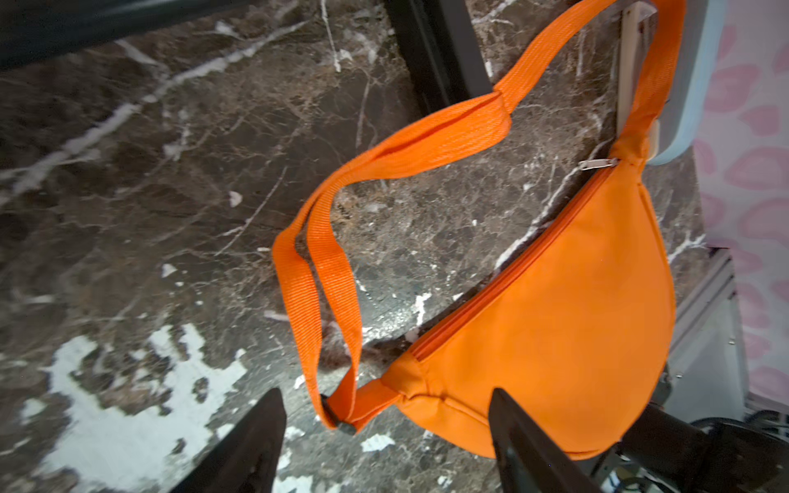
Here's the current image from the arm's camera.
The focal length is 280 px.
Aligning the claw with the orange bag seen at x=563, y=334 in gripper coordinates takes 6.1 inches right and 3.4 inches down.
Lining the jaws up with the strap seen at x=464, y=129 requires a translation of 2.0 inches right and 2.8 inches up.
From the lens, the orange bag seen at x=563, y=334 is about 9.5 inches away.
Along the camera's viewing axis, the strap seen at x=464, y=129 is 6.9 inches out.
